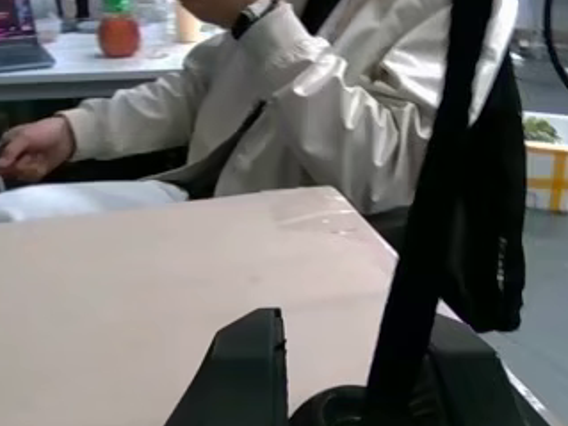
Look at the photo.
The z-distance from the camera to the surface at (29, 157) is 1.04 meters.
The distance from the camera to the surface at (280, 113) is 0.83 meters.
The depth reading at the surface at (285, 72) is 0.81 meters.
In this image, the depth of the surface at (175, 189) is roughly 1.01 meters.
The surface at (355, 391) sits 0.08 meters from the camera.
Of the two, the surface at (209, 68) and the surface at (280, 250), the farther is the surface at (209, 68).
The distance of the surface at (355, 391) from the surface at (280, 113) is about 0.76 meters.
